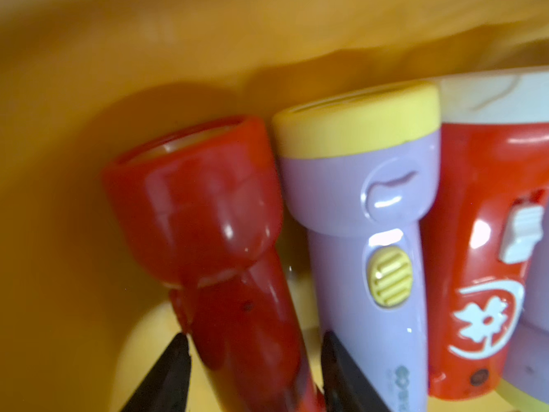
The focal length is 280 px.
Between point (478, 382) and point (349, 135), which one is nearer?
point (349, 135)

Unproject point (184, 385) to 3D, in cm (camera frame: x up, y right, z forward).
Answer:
(-5.1, -2.8, 8.6)

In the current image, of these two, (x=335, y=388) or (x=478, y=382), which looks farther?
(x=478, y=382)

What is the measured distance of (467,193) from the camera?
8.4 cm

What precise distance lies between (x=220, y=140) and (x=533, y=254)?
0.399 ft

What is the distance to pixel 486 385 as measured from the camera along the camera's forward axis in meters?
0.12

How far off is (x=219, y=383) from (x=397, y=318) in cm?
5.6

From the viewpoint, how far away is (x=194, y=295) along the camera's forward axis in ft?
0.25

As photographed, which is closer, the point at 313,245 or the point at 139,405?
the point at 139,405

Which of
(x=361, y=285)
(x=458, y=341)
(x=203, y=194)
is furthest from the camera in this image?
(x=458, y=341)

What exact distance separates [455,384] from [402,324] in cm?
4.9

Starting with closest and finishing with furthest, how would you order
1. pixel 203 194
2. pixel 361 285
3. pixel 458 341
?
1. pixel 203 194
2. pixel 361 285
3. pixel 458 341

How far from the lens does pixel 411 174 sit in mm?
71

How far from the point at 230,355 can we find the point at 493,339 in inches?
3.69

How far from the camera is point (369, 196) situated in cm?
7.0

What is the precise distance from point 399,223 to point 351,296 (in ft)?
0.08

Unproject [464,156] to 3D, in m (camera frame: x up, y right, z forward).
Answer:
(0.013, 0.052, 0.080)

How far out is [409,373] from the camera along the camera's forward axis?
0.10 meters

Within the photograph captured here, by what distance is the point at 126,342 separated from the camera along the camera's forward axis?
107 millimetres

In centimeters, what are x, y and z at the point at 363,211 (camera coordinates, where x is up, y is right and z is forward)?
(-0.1, 2.2, 7.2)

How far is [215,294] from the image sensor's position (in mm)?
74

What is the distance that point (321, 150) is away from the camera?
0.225 feet
